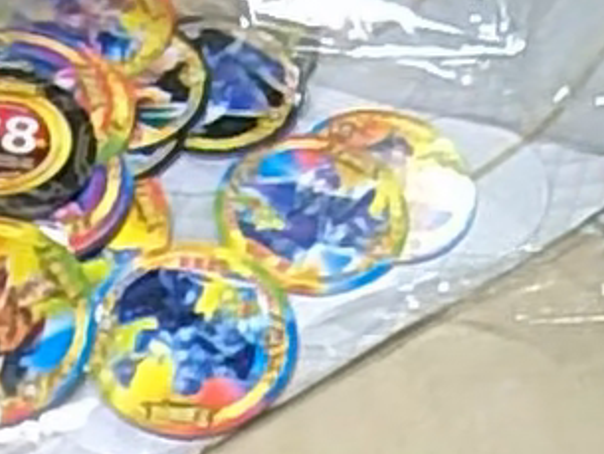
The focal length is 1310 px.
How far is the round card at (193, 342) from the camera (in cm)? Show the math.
Edge pixels: (92, 346), (298, 346)
Real size ≈ 9.6 cm
Size in the image = 298 − 92 = 206 px
Distance from the camera = focal length × real size / size in the image = 1310 × 9.6 / 206 = 61.0 cm
